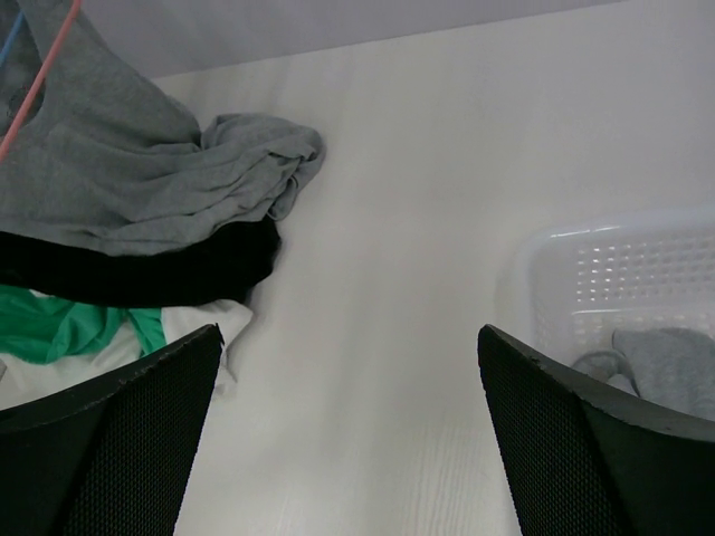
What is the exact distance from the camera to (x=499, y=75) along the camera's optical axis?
55.5cm

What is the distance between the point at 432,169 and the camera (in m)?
0.535

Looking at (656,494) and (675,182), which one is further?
(675,182)

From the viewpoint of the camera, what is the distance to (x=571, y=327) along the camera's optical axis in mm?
405

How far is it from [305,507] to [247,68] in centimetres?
69.1

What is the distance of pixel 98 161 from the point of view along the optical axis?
47.5 cm

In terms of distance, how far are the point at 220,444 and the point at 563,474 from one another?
0.470 m

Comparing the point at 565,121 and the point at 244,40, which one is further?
the point at 244,40

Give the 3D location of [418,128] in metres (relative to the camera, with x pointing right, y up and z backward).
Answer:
(0.079, 0.186, -0.568)

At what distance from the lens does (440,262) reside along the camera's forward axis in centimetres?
48.1

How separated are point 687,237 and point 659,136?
0.608 feet

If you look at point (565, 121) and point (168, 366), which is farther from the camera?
point (565, 121)

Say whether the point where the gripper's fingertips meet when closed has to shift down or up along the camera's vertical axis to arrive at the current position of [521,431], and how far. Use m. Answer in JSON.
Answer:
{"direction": "down", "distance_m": 0.020}

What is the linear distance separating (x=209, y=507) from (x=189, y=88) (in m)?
0.699

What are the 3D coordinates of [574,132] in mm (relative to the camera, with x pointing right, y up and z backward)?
(244, 156, -486)

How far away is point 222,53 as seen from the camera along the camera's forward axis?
76.4 centimetres

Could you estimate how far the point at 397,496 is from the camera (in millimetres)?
402

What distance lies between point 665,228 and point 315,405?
0.355 m

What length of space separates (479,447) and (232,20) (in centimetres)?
70.9

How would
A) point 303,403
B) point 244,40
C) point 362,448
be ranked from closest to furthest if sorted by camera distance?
point 362,448
point 303,403
point 244,40

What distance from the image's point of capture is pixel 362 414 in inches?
17.52

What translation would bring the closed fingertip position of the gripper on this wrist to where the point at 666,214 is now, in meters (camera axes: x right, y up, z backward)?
(0.230, 0.062, -0.168)

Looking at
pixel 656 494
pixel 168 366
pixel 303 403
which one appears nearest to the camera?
pixel 656 494

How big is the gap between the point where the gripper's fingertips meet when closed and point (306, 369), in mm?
353

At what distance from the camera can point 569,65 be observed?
1.717 feet

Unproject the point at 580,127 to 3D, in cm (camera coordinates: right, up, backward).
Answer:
(24.9, 16.1, -48.5)

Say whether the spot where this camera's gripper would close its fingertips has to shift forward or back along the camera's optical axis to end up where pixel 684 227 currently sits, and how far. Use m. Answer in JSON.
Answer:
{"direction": "forward", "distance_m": 0.165}
